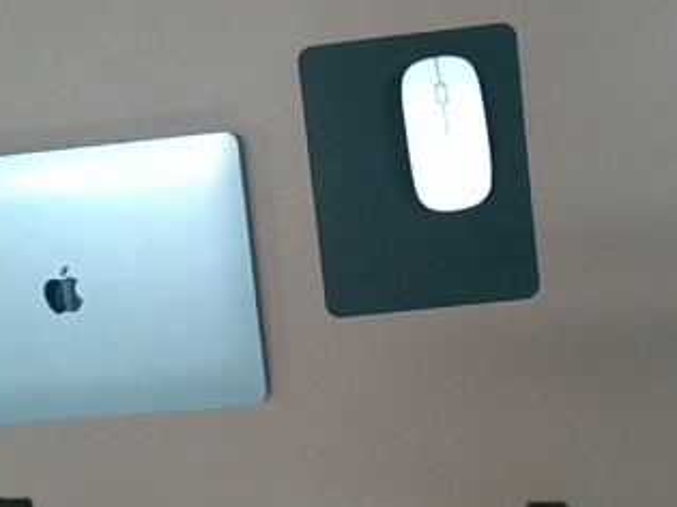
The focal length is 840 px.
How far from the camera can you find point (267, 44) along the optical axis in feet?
2.057

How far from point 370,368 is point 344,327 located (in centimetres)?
3.8

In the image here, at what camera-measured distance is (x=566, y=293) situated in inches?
25.26

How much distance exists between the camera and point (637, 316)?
2.104 ft

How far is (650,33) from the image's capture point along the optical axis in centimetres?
61.3

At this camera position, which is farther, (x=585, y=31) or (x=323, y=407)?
(x=323, y=407)

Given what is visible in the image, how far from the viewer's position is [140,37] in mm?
631

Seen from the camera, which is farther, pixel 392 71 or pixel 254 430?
pixel 254 430

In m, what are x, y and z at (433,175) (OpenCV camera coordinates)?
(0.069, -0.058, 0.613)

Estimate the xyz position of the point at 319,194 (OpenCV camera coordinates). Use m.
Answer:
(-0.015, -0.046, 0.640)

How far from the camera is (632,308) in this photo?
0.641m

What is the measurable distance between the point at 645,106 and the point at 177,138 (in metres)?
0.353

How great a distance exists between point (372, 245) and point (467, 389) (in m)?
0.135

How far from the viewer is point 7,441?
26.70 inches

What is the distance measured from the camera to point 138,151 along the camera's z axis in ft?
2.074

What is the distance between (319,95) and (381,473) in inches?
11.86

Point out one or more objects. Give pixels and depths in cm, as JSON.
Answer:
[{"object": "mouse", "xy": [448, 132], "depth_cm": 60.7}, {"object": "laptop", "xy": [63, 276], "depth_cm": 64.8}]
